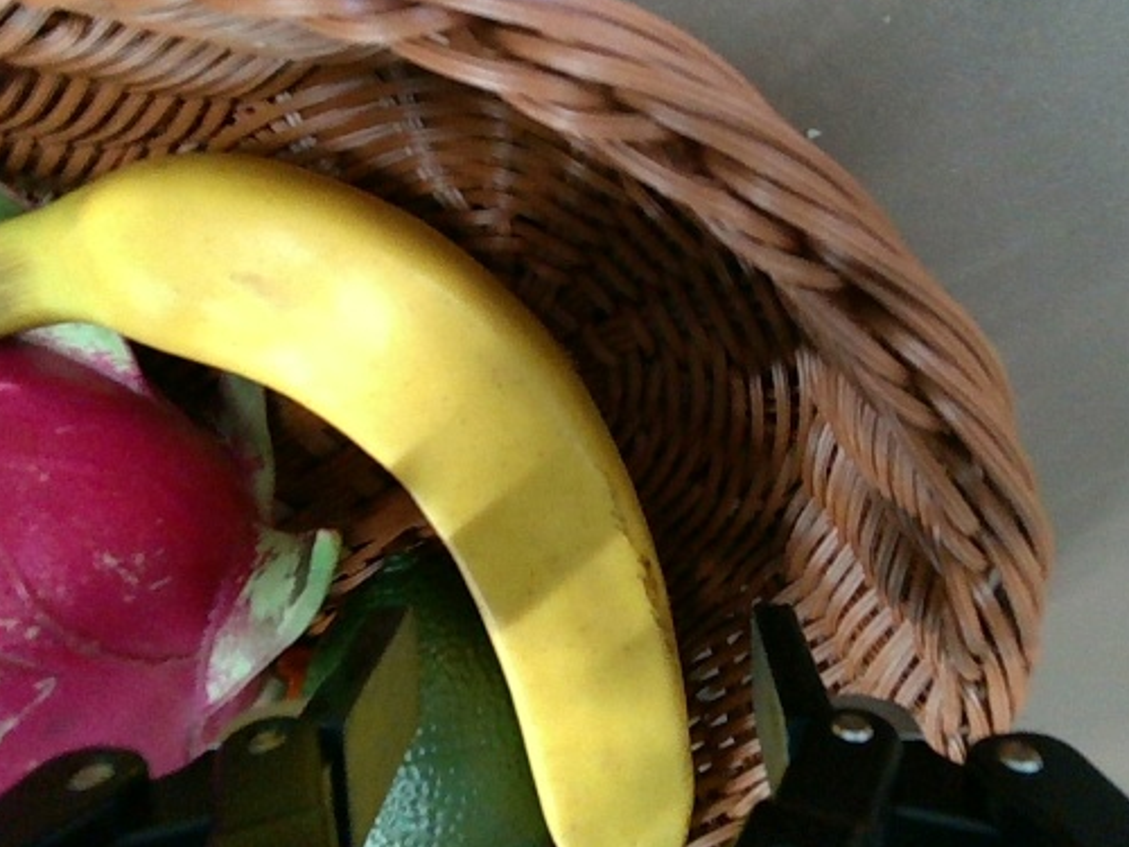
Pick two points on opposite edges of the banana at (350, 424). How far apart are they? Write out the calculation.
True size ≈ 14.2 cm
Opposite edges: (66, 197), (683, 691)
Apparent size = √((683 - 66)² + (691 - 197)²) = 790 px
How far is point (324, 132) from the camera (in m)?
0.159
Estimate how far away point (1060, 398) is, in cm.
18.9
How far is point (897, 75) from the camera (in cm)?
16.1
